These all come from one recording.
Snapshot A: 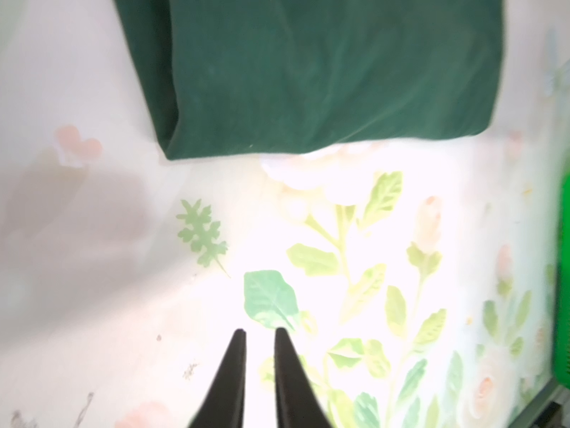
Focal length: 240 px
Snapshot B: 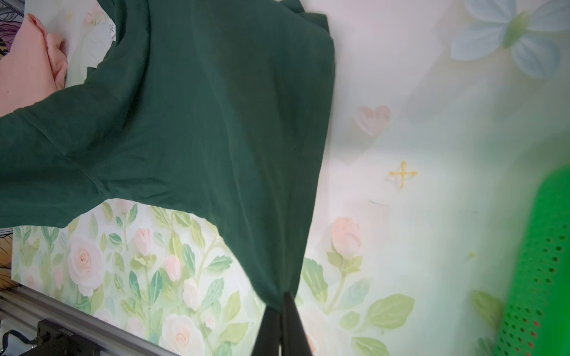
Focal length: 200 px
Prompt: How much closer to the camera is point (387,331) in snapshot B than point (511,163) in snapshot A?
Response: 55 millimeters

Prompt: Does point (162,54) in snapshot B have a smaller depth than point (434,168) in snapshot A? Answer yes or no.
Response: no

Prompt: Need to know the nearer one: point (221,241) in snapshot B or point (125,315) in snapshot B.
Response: point (221,241) in snapshot B

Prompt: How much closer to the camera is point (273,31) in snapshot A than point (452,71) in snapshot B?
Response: 93 millimeters

